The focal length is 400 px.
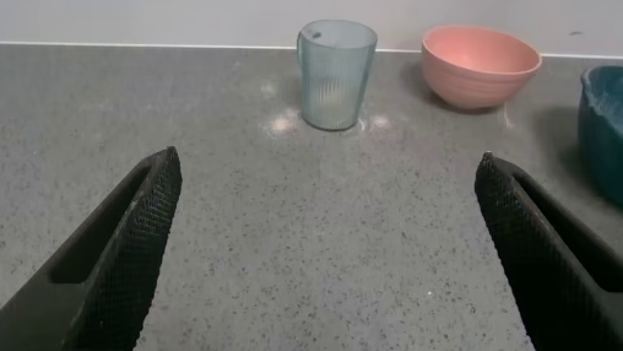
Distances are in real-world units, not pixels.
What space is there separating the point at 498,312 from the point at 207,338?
221 mm

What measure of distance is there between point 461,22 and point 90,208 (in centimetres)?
60.0

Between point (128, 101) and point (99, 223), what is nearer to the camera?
point (99, 223)

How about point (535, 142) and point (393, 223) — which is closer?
point (393, 223)

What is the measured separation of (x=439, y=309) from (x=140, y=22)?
0.597m

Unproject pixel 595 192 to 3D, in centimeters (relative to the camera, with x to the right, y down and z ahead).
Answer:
(29.9, 1.8, 42.8)

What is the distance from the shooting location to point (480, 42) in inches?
22.27

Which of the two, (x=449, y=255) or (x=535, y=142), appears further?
(x=535, y=142)

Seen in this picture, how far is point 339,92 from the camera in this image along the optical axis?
0.453 m

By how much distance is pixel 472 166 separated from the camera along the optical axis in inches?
17.65

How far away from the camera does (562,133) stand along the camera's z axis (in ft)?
1.673

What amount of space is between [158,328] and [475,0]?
2.082 feet

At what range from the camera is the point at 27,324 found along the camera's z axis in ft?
0.205

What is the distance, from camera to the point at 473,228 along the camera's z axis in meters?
0.377

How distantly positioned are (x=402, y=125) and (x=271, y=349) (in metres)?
0.325

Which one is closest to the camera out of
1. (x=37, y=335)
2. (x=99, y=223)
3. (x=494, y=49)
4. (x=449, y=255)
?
(x=37, y=335)

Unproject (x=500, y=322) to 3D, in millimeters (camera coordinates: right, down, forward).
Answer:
(143, 111, 304)

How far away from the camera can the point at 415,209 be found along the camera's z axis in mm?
391

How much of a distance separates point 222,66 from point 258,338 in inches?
17.13

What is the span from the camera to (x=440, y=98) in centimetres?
56.0

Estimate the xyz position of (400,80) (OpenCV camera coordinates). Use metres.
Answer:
(0.131, -0.141, 0.596)

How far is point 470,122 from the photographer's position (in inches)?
20.41

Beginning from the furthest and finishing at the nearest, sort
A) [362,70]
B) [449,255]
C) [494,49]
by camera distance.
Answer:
[494,49], [362,70], [449,255]
